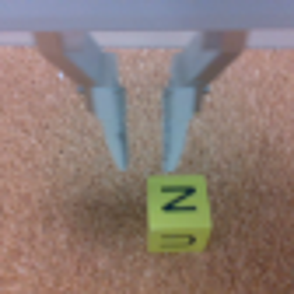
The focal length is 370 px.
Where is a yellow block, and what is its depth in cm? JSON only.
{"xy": [176, 208], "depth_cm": 20.9}
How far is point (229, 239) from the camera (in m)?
0.233
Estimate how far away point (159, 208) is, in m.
0.209
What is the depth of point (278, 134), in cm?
28.1
